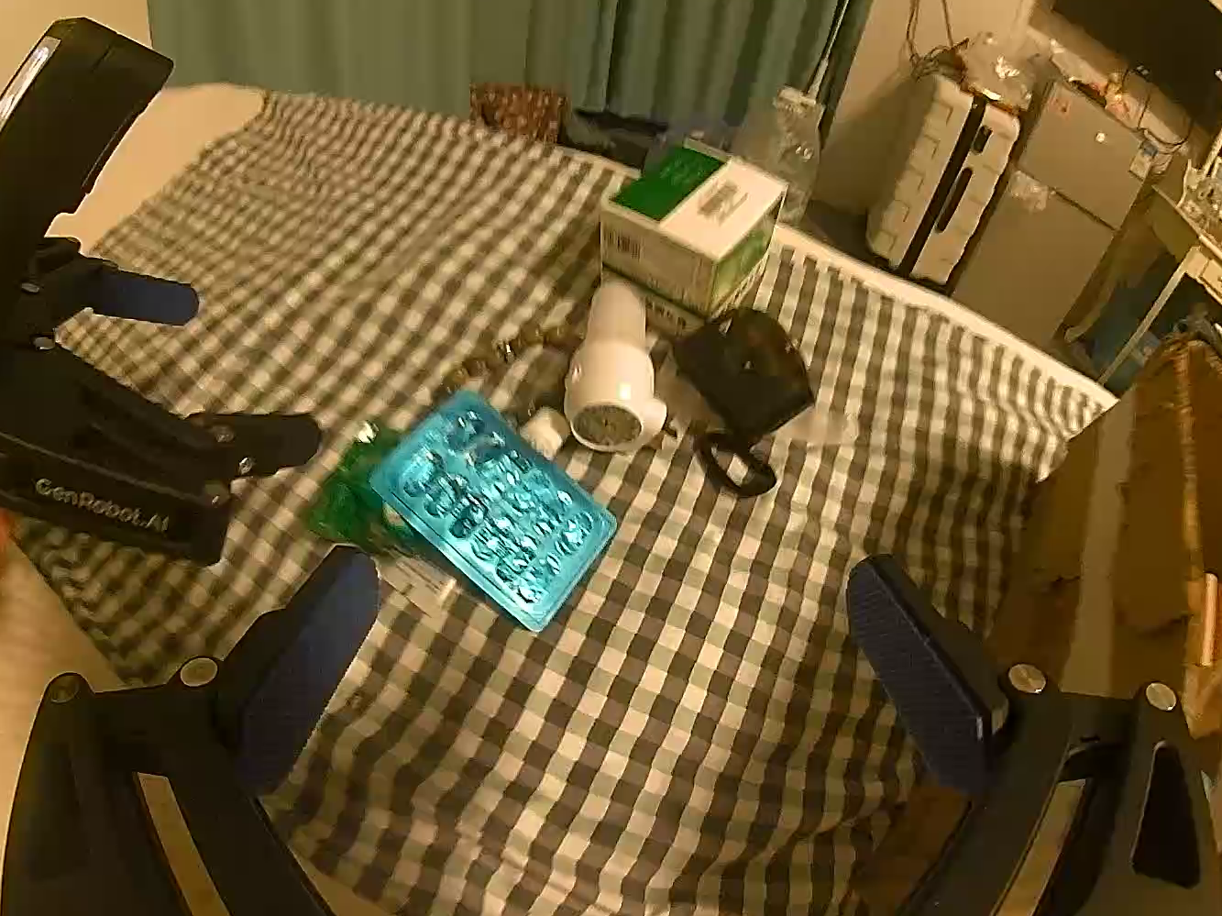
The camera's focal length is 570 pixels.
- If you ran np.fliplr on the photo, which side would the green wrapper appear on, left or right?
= right
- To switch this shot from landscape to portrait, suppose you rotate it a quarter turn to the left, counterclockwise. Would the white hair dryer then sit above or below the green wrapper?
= above
